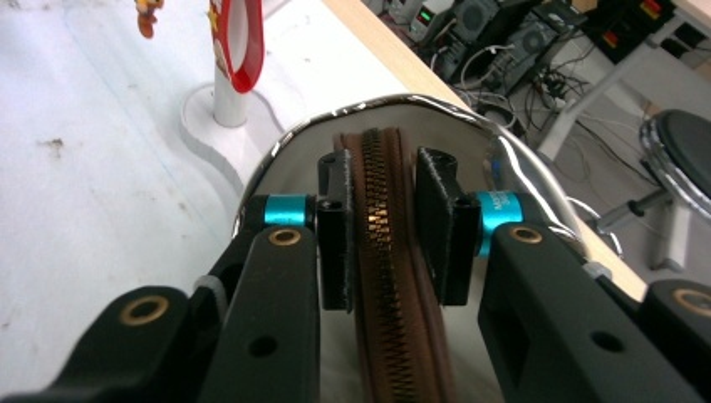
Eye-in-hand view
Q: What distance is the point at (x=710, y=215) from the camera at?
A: 68.9 cm
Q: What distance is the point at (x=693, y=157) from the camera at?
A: 70.5 cm
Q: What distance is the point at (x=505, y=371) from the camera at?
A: 7.1 cm
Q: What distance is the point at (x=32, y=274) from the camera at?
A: 16.2 cm
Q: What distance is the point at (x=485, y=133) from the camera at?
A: 13.4 cm
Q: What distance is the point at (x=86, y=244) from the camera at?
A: 17.5 cm
